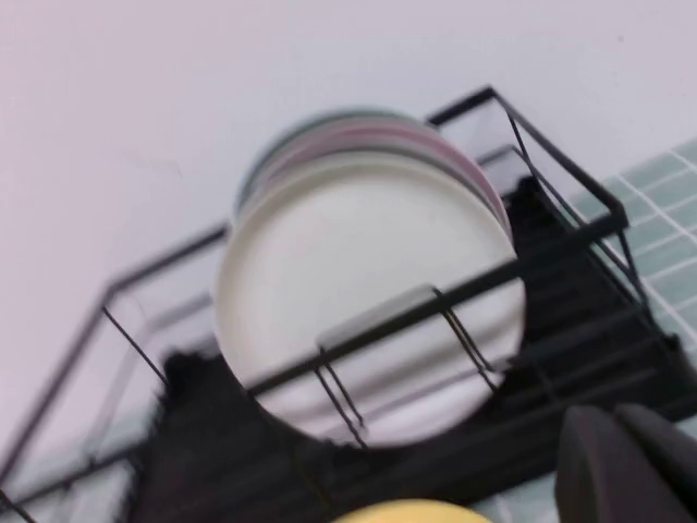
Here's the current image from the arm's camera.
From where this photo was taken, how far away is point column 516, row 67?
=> roughly 49.1 cm
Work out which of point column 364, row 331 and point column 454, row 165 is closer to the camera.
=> point column 364, row 331
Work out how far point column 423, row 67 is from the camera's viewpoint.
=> roughly 48.8 cm
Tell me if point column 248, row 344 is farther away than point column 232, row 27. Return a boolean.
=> false
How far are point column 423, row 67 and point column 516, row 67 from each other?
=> roughly 7.0 cm
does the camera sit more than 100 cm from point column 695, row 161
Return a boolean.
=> false
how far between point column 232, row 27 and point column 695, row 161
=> roughly 35.6 cm
